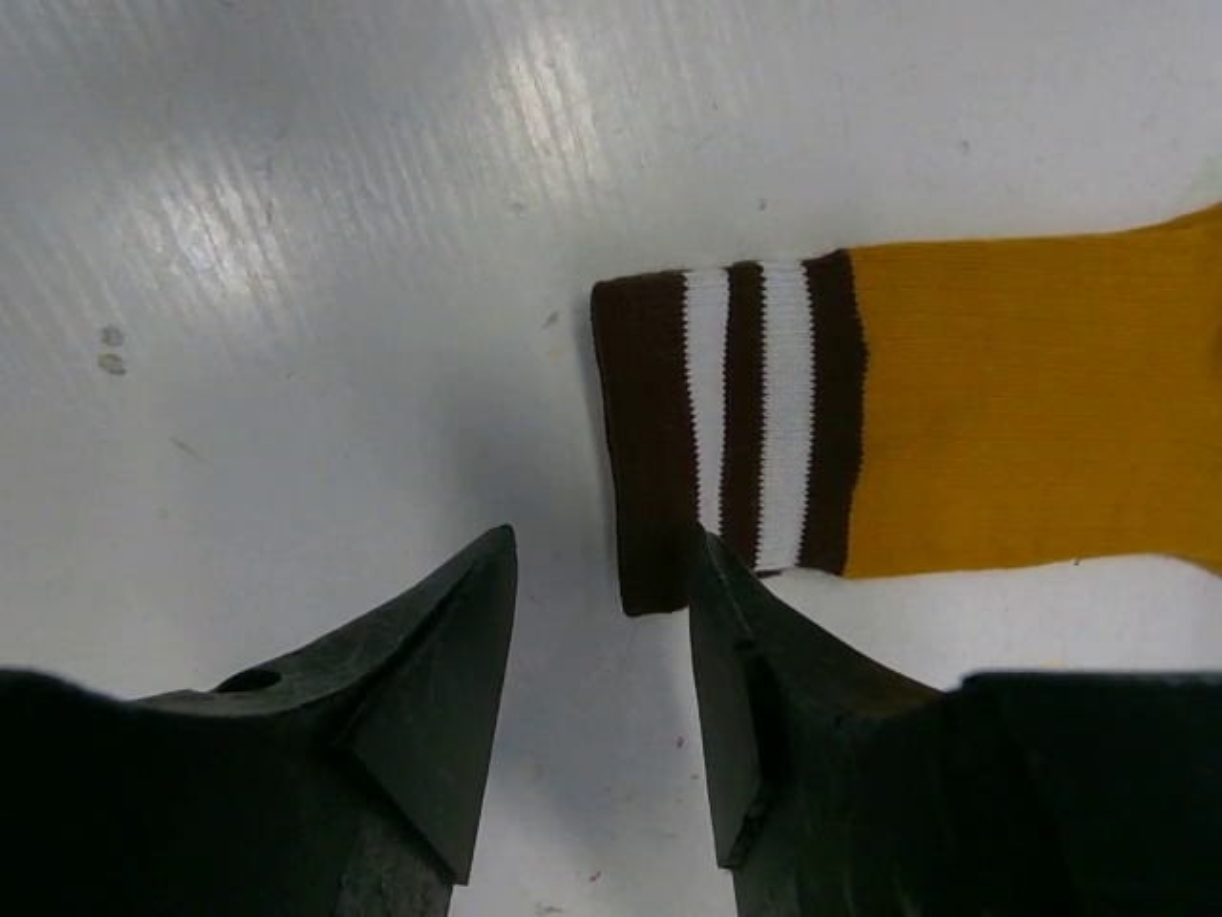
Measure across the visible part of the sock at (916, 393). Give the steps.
Real size: about 8.0 cm
Opposite edges: (905, 243), (931, 571)
Apparent size = sqrt((931 - 905)^2 + (571 - 243)^2) = 329 px
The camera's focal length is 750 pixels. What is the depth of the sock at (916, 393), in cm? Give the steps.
Depth = focal length * real size / apparent size = 750 * 8.0 / 329 = 18.2 cm
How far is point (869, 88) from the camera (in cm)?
15.7
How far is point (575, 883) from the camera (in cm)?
19.1
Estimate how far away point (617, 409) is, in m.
0.158
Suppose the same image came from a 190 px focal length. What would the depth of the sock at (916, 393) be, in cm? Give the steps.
Depth = focal length * real size / apparent size = 190 * 8.0 / 329 = 4.6 cm
